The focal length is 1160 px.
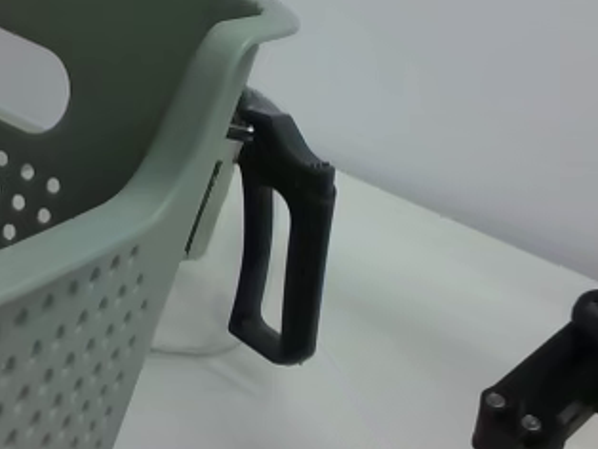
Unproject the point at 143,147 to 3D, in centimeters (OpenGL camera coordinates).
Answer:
(-4.3, 2.1, -31.8)

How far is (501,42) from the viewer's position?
33.84 inches

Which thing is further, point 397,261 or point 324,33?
point 324,33

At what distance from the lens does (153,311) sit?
29.0 centimetres

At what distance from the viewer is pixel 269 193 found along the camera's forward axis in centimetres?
50.3

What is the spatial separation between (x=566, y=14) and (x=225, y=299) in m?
0.407

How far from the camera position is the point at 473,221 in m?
0.900

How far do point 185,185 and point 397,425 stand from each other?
32.5 cm

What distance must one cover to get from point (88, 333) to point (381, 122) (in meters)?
0.672

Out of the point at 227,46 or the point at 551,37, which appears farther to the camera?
the point at 551,37

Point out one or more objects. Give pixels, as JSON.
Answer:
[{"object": "black handle", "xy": [280, 234]}]

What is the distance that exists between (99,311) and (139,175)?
0.033m

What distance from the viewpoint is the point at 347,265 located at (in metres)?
0.717

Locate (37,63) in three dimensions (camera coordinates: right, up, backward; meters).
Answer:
(-0.148, 0.092, -0.646)

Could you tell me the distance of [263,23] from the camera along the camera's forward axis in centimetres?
26.1

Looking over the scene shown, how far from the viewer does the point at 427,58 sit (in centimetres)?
87.8

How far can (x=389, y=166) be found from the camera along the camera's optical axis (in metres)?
0.908

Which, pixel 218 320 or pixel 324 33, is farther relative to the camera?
pixel 324 33
